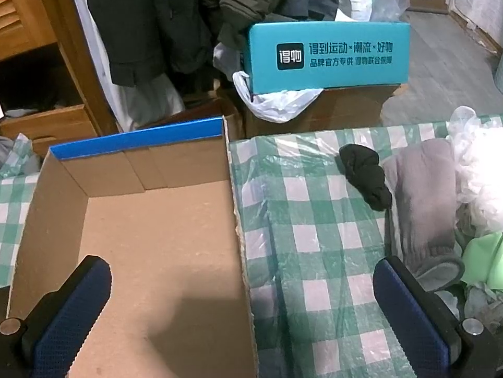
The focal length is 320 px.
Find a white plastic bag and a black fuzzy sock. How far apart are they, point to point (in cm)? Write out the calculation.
White plastic bag: pixel (492, 163), depth ≈ 30.2 cm
Black fuzzy sock: pixel (359, 160), depth ≈ 38.6 cm
Gap across the image ≈ 15.8 cm
Depth gap = 38.6 − 30.2 = 8.4 cm
Straight-line distance = √(gap across the image² + depth gap²) = √(15.8² + 8.4²) = 17.9 cm
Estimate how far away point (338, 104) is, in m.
0.660
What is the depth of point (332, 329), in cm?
28.9
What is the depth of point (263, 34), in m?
0.538
